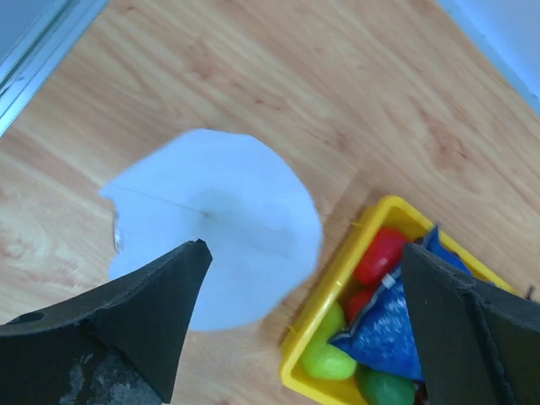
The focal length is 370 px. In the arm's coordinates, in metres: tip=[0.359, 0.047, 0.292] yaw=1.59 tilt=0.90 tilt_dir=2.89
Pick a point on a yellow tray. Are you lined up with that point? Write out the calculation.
Yellow tray: pixel (392, 214)
Spot straight below the gripper: (219, 212)
Offset right in the picture ≈ 0.200 m
Offset up in the picture ≈ -0.002 m
Picture right, in the arm's axes = (cos(yaw), sin(yaw)) = (cos(1.59), sin(1.59)) = (-0.019, 1.000)
Picture up, in the arm's axes = (-sin(yaw), cos(yaw)) = (-1.000, -0.019)
Move = offset right * picture right + offset up * picture up = 0.200 * (-0.019, 1.000) + (-0.002) * (-1.000, -0.019) = (-0.002, 0.200) m
New position = tip + move = (0.359, 0.047) + (-0.002, 0.200) = (0.357, 0.247) m
Distance to move = sqrt((-0.002)^2 + 0.200^2) = 0.200 m
Lined up (within 0.02 m)? 0.200 >= 0.02, so no
